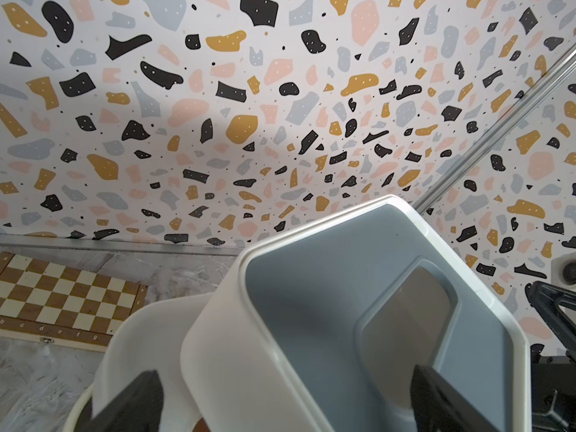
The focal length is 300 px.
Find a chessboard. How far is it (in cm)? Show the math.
Pixel: (40, 300)
Opposite edges: (42, 342), (57, 264)
Apparent size = sqrt((57 - 42)**2 + (342 - 264)**2) = 79 px
Actual size ~ 12.7 cm
Distance = focal length * actual size / apparent size = 300 * 12.7 / 79 = 48.2 cm
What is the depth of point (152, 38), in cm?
41.0
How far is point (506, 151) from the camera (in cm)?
75.5
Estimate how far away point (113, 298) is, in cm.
54.8
